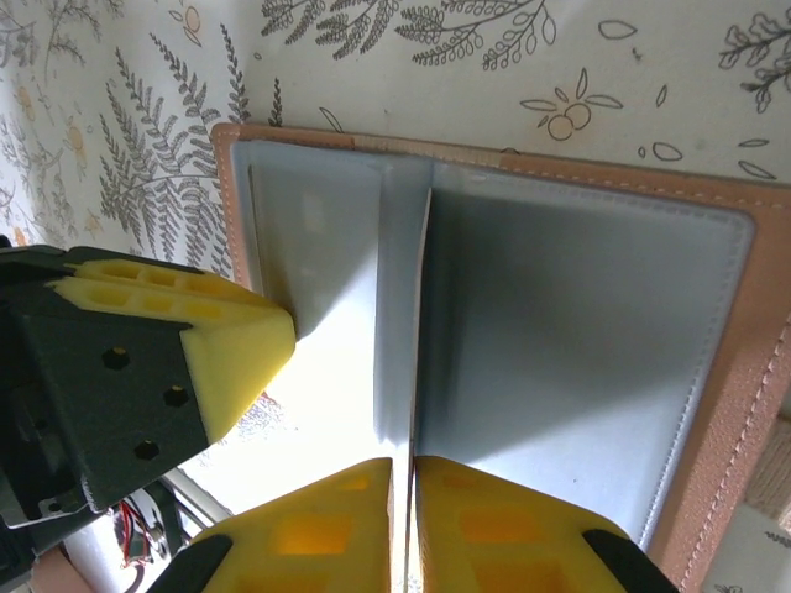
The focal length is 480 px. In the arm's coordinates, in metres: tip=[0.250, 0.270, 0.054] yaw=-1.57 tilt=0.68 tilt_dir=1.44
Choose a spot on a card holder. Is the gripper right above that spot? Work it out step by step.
Card holder: at (545, 324)
Where the gripper would land: (503, 391)
Error right in the picture ≈ 0.009 m
Error up in the picture ≈ 0.021 m
Picture right, in the arm's axes = (cos(yaw), sin(yaw)) = (cos(-1.57), sin(-1.57)) = (0.001, -1.000)
Picture up, in the arm's axes = (-sin(yaw), cos(yaw)) = (1.000, 0.001)
Move = error right * picture right + error up * picture up = 0.009 * (0.001, -1.000) + 0.021 * (1.000, 0.001) = (0.021, -0.009) m
Target = tip + move = (0.250, 0.270) + (0.021, -0.009) = (0.271, 0.261) m
Distance to move = sqrt(0.021^2 + (-0.009)^2) = 0.023 m
Lined up (within 0.02 m)? 0.023 >= 0.02, so no
